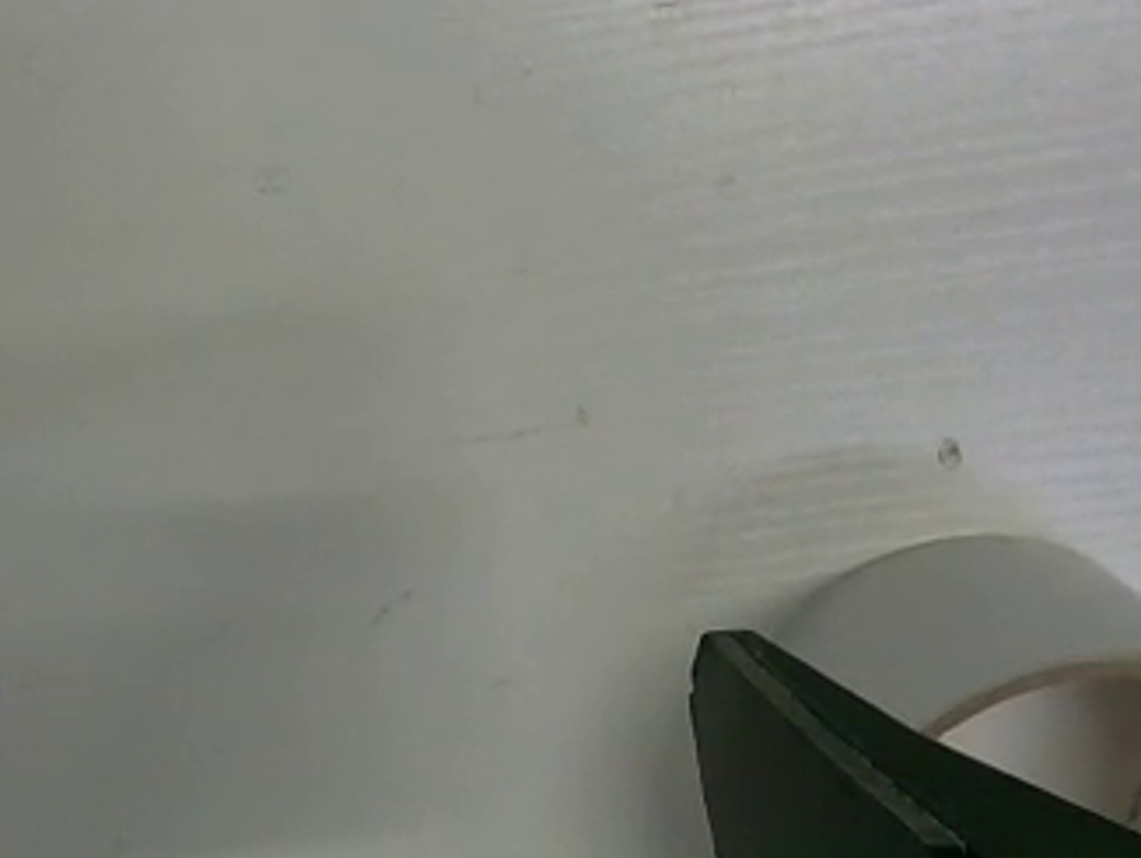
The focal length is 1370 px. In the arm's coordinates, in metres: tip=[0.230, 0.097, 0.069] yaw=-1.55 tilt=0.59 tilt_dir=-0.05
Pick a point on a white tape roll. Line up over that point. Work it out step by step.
White tape roll: at (995, 642)
Going straight down, the gripper lands at: (334, 478)
Offset right in the image ~ 0.095 m
Offset up in the image ~ -0.017 m
Image right, in the arm's axes = (cos(yaw), sin(yaw)) = (cos(-1.55), sin(-1.55)) = (0.021, -1.000)
Image up, in the arm's axes = (-sin(yaw), cos(yaw)) = (1.000, 0.021)
Move = offset right * image right + offset up * image up = 0.095 * (0.021, -1.000) + (-0.017) * (1.000, 0.021) = (-0.015, -0.095) m
New position = tip + move = (0.230, 0.097) + (-0.015, -0.095) = (0.215, 0.002) m
Distance to move = sqrt((-0.015)**2 + (-0.095)**2) = 0.096 m
Lined up already (within 0.02 m)? 0.096 >= 0.02, so no
